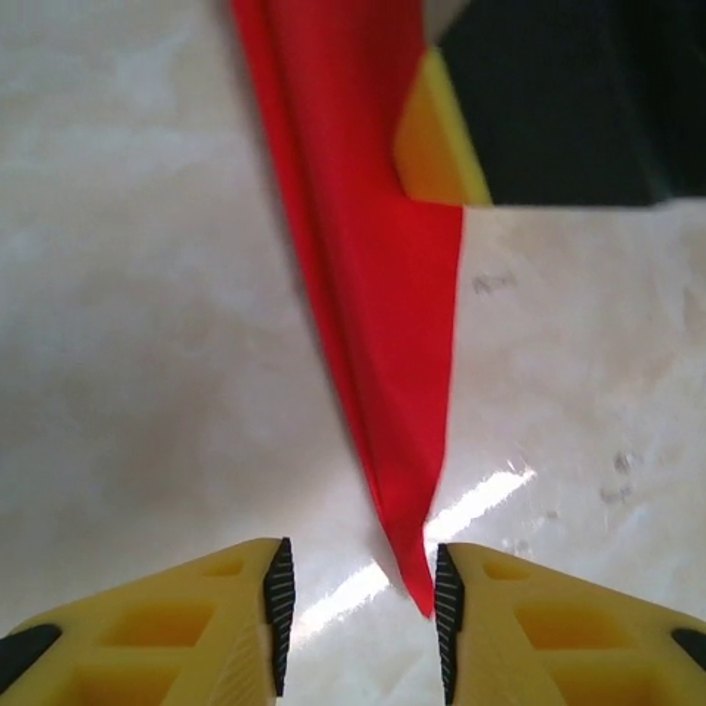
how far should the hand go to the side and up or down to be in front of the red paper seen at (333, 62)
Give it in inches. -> Left: 0.3 inches / up: 3.0 inches
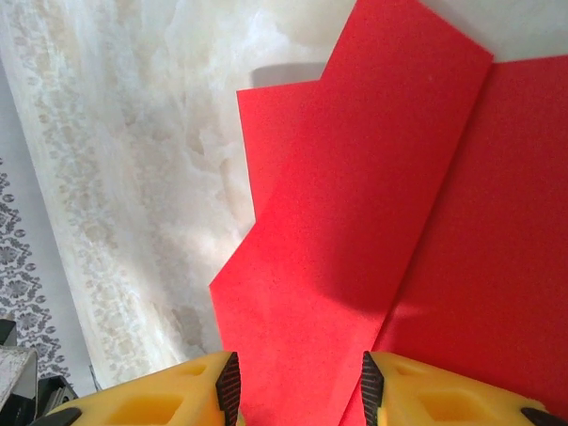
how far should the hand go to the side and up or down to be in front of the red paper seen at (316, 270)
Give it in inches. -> Right: 0.2 inches / up: 0.7 inches
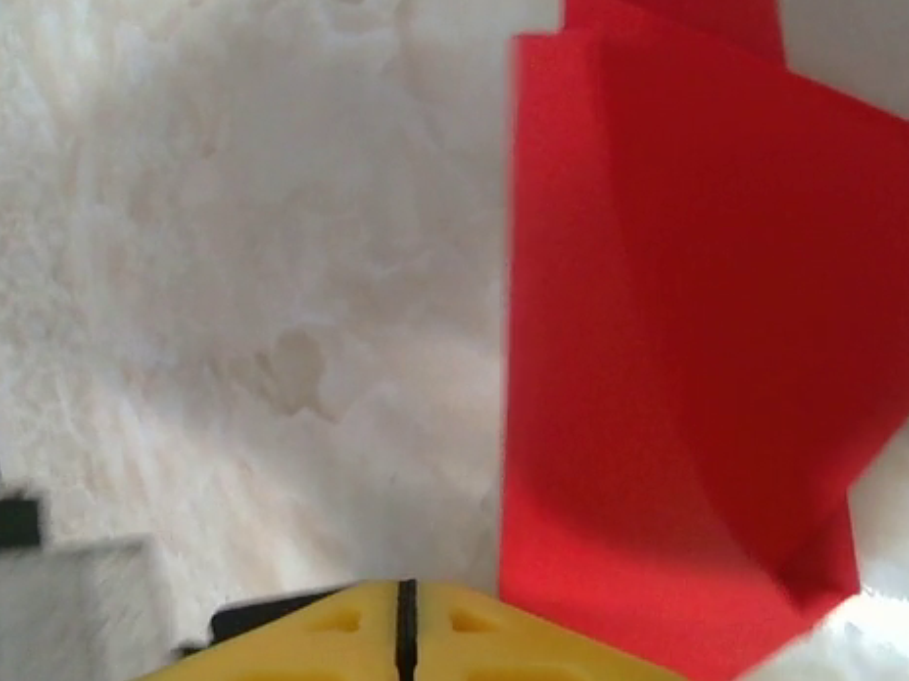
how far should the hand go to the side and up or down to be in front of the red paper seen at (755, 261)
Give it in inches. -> Right: 2.0 inches / up: 1.3 inches
